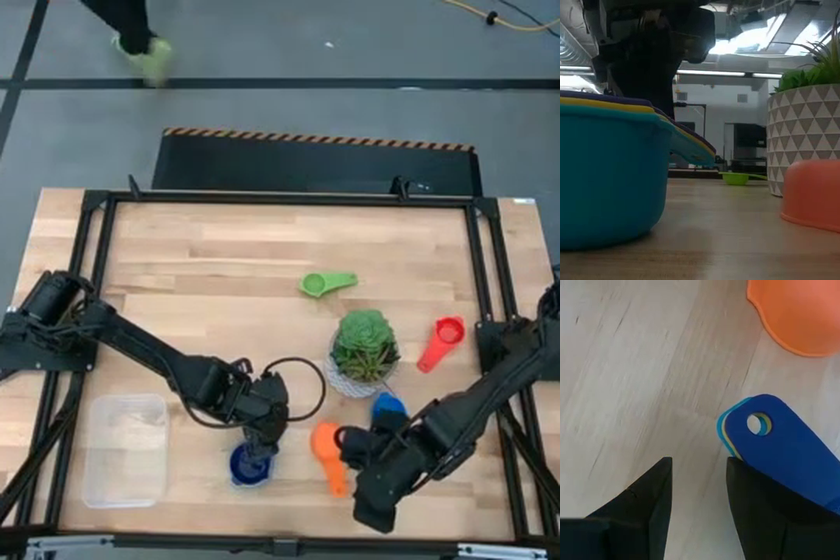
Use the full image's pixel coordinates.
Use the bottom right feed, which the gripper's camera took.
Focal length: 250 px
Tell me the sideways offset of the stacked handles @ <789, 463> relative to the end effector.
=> 3.6 centimeters right
